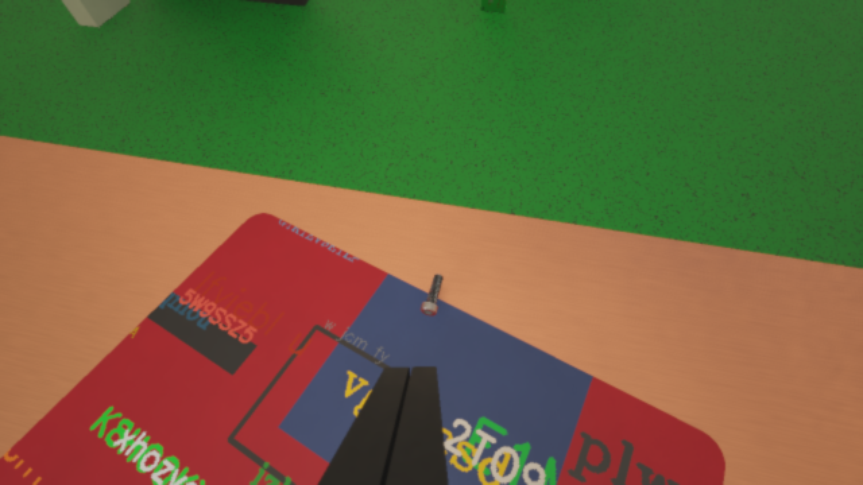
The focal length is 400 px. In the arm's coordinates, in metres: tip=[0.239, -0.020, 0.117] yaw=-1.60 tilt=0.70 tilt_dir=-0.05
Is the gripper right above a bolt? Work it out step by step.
Bolt: at (432, 297)
Going straight down, the gripper lands at: (422, 436)
Error right in the image ≈ 0.005 m
Error up in the image ≈ 0.071 m
Image right, in the arm's axes = (cos(yaw), sin(yaw)) = (cos(-1.60), sin(-1.60)) = (-0.029, -1.000)
Image up, in the arm's axes = (-sin(yaw), cos(yaw)) = (1.000, -0.029)
Move = error right * image right + error up * image up = 0.005 * (-0.029, -1.000) + 0.071 * (1.000, -0.029) = (0.071, -0.007) m
Target = tip + move = (0.239, -0.020) + (0.071, -0.007) = (0.310, -0.027) m
Distance to move = sqrt(0.071^2 + (-0.007)^2) = 0.071 m
Lined up (within 0.02 m)? 0.071 >= 0.02, so no
